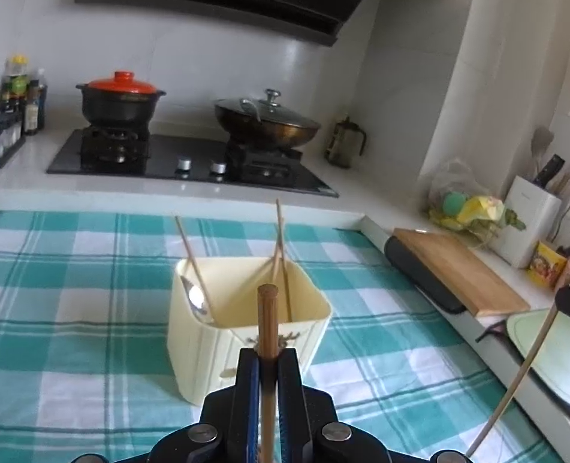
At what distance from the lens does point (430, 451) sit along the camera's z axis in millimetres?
393

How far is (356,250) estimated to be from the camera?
0.87m

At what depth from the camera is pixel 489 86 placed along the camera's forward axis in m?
1.02

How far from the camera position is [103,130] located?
0.87m

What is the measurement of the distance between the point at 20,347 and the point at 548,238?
4.257 feet

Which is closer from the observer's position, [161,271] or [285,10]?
[161,271]

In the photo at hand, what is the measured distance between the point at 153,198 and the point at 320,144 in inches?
35.08

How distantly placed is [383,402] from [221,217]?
1.709 feet

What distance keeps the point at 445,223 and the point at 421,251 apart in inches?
12.39

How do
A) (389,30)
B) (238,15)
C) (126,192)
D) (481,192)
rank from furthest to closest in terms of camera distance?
(389,30)
(238,15)
(481,192)
(126,192)

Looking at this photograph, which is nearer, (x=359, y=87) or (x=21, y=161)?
(x=21, y=161)

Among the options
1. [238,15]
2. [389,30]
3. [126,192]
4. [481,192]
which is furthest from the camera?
[389,30]

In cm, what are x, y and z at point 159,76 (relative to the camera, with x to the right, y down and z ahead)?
(-41.6, -53.5, 113.5)

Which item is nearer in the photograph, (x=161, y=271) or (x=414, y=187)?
(x=161, y=271)

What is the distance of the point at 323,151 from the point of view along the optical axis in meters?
1.48

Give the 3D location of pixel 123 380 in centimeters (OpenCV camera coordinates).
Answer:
(-19.0, 17.2, 38.0)

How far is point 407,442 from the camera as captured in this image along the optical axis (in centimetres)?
40.3

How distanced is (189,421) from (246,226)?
50.5cm

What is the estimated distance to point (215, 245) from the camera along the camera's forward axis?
719mm

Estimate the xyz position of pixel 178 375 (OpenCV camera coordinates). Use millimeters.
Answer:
(-121, 164, 389)

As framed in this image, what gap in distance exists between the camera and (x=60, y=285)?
0.49 m

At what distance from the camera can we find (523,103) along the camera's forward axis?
3.009ft

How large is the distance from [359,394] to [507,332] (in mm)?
325
